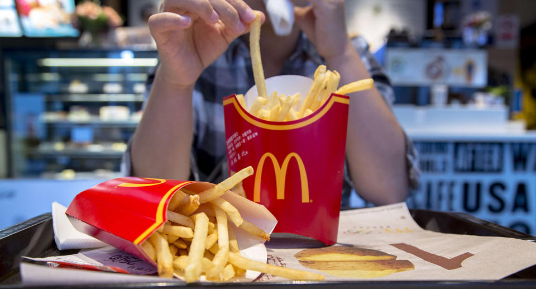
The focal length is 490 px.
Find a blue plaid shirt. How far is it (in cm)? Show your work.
Position in the image: (240, 83)
Endpoints: (128, 145), (392, 89)
Span in pixels = sqrt((392 - 128)^2 + (145 - 89)^2) = 270 px
Real span: about 31.8 cm
Distance = focal length * real span / span in pixels = 490 * 31.8 / 270 = 57.7 cm
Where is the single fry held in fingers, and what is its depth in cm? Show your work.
Position in the image: (257, 55)
Endpoints: (255, 11), (263, 104)
Span in pixels = sqrt((263 - 255)^2 + (104 - 11)^2) = 93 px
Real span: about 6.8 cm
Distance = focal length * real span / span in pixels = 490 * 6.8 / 93 = 35.8 cm
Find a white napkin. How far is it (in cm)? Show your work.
Position in the image: (70, 232)
Endpoints: (52, 215), (91, 247)
Span in pixels = sqrt((91 - 52)^2 + (247 - 215)^2) = 50 px
Real span: about 3.5 cm
Distance = focal length * real span / span in pixels = 490 * 3.5 / 50 = 34.3 cm
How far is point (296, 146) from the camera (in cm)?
33.1
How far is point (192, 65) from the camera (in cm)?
41.4
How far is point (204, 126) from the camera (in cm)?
56.9
